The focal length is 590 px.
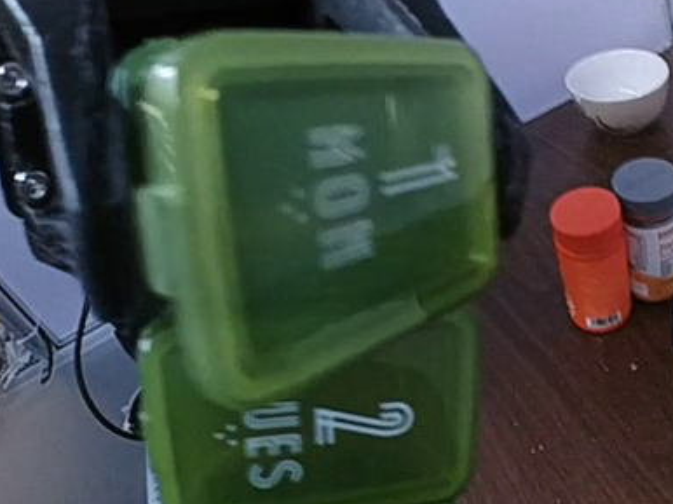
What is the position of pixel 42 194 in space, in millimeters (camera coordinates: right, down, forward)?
(-55, -11, 102)

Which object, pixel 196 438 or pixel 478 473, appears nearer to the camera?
pixel 196 438

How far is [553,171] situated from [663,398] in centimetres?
30.3

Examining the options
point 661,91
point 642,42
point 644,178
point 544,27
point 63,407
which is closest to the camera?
point 644,178

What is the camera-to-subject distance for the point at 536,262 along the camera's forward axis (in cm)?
51.9

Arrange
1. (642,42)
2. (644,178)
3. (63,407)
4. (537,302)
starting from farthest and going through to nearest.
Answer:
(642,42) > (63,407) > (537,302) > (644,178)

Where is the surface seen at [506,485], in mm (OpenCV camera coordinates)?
(117, 161, 377)

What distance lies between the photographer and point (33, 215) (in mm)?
102

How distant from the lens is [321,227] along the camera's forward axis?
0.162 ft

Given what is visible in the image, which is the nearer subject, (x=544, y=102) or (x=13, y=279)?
(x=13, y=279)

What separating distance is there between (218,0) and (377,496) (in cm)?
9.6

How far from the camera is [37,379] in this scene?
718mm

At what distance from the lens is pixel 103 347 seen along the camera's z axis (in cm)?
70.9

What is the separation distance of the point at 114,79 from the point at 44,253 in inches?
2.19

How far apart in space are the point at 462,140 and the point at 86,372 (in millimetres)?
725

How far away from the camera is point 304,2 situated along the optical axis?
117 millimetres

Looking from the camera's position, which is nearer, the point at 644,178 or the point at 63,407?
the point at 644,178

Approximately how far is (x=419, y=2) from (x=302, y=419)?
6.4 centimetres

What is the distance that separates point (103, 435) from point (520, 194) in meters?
0.618

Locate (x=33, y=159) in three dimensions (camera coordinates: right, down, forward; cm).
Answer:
(-5.7, -1.8, 10.1)

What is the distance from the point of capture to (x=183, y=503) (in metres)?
0.064

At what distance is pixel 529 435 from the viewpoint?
1.302 feet

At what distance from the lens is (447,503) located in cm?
7.5
